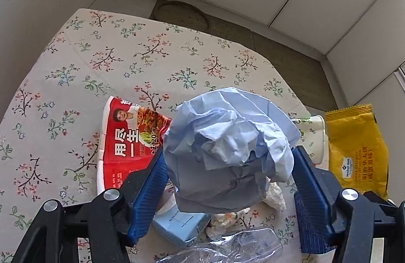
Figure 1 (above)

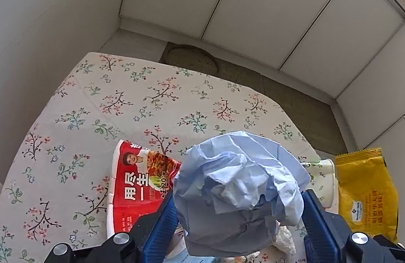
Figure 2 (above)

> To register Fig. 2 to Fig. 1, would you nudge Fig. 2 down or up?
Up.
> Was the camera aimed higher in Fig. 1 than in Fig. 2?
No.
